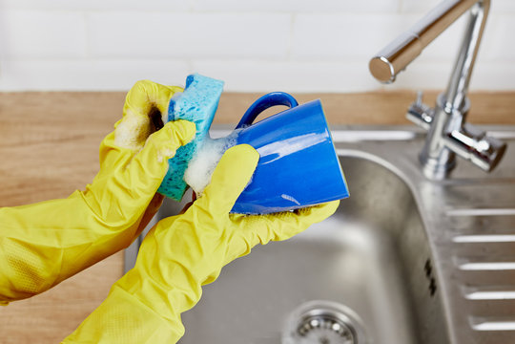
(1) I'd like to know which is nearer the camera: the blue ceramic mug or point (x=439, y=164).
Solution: The blue ceramic mug
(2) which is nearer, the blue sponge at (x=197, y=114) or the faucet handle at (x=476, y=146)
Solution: The blue sponge
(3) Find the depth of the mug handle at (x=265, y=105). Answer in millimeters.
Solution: Around 767 millimeters
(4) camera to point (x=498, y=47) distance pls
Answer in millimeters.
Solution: Around 1059 millimeters
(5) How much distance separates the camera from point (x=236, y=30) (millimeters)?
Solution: Around 1013 millimeters
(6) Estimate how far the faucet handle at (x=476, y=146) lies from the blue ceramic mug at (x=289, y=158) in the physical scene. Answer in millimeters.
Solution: Around 278 millimeters
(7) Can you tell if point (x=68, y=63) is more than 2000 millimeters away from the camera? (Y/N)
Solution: N
